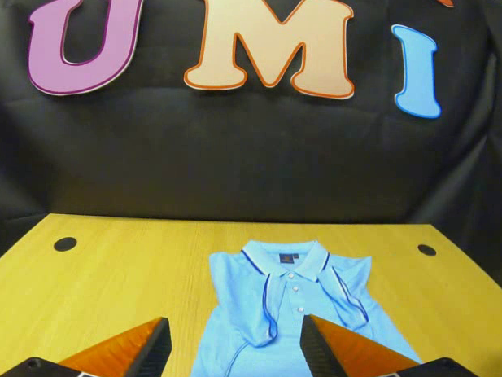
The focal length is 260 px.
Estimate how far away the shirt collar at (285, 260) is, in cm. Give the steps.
Physical size ≈ 14.2 cm
Endpoints: (248, 260), (326, 261)
Size in pixels = √((326 − 248)² + (261 − 260)²) = 78 px
Distance = focal length × physical size ÷ size in pixels = 260 × 14.2 ÷ 78 = 47.3 cm
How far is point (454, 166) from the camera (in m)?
0.541
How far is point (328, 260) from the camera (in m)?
0.457
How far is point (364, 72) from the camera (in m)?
0.413
